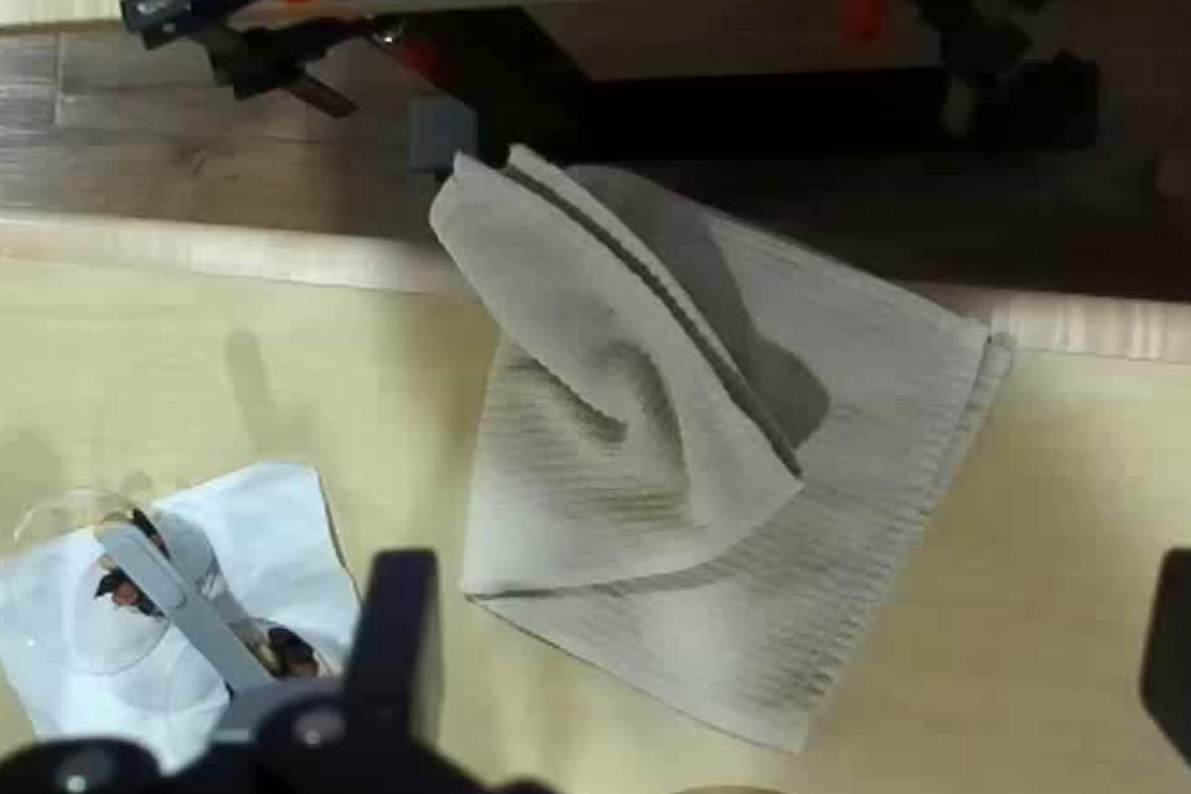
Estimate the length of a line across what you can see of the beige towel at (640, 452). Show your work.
Physical span ≈ 21.3 cm
Edges: (552, 640), (748, 226)
Apparent span = √((748 − 552)² + (640 − 226)²) = 458 px
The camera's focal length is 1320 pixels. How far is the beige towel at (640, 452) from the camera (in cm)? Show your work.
Distance = focal length × physical span ÷ apparent span = 1320 × 21.3 ÷ 458 = 61.4 cm
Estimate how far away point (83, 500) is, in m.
0.689
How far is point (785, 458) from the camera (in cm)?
55.8
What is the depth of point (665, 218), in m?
0.602
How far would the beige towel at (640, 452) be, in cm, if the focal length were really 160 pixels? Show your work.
Distance = focal length × physical span ÷ apparent span = 160 × 21.3 ÷ 458 = 7.4 cm
